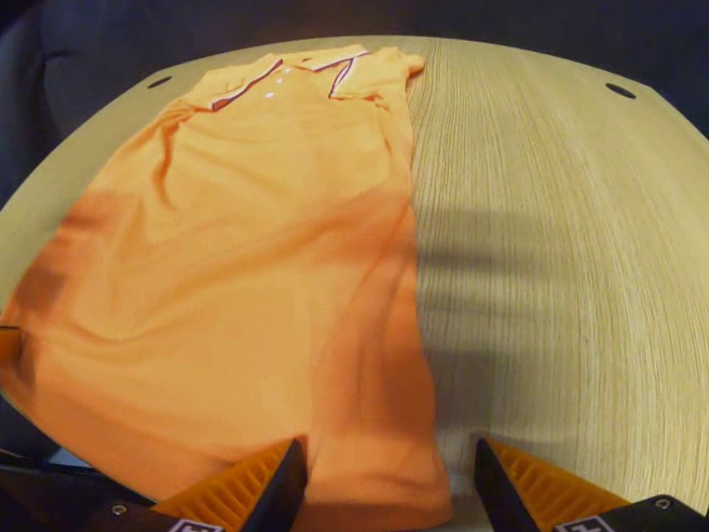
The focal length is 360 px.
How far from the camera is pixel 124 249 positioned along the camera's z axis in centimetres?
19.6

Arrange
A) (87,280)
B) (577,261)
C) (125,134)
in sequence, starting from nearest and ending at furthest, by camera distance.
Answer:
(577,261) → (87,280) → (125,134)

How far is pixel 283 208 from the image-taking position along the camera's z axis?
20.3cm

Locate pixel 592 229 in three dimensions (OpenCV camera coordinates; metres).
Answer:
(0.146, -0.031, 0.179)

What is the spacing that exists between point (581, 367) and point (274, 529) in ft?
0.490

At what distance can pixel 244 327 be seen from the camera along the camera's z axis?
15.7cm

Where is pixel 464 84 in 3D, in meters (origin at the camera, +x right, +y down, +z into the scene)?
(0.113, -0.231, 0.321)

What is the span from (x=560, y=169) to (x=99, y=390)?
33.6 centimetres

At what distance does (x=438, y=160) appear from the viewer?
0.227 meters

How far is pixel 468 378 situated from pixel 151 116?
50.8cm

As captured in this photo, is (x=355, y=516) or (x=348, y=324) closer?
(x=355, y=516)

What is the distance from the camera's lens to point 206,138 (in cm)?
27.1

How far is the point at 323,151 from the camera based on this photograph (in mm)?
239

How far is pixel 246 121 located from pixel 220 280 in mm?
196

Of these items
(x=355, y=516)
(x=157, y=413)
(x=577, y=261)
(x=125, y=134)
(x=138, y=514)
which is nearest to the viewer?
(x=138, y=514)

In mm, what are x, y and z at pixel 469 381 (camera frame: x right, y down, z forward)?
(49, 55, 133)

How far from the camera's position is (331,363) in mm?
142

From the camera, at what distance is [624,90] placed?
1.156 feet

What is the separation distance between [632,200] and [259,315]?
266 millimetres

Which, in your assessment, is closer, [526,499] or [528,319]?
[526,499]

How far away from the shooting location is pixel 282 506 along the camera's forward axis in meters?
0.090

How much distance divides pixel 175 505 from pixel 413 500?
3.51 inches

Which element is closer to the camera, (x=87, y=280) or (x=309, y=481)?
(x=309, y=481)
